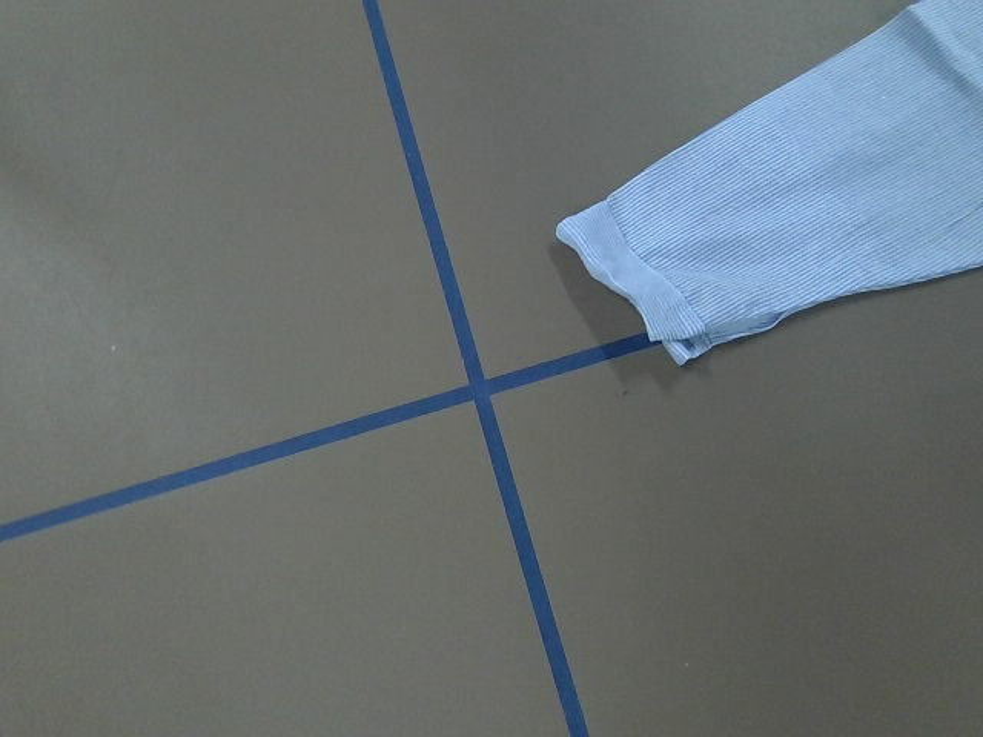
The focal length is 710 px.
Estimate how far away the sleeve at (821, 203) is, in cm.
45.9
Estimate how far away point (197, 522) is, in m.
0.43
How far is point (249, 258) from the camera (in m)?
0.47
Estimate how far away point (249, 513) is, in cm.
43.3
